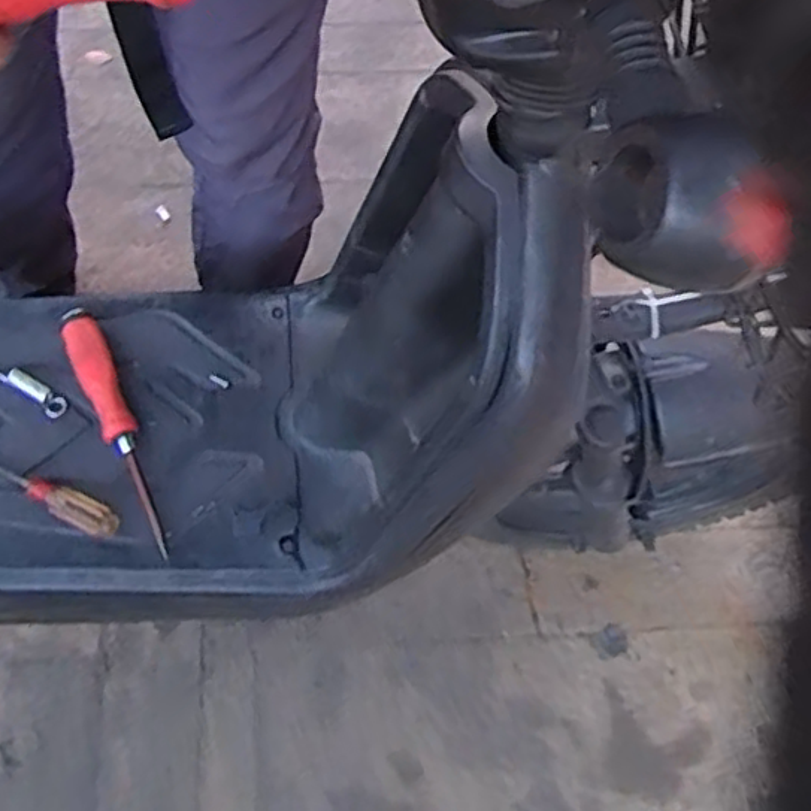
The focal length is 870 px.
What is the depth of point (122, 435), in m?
0.657
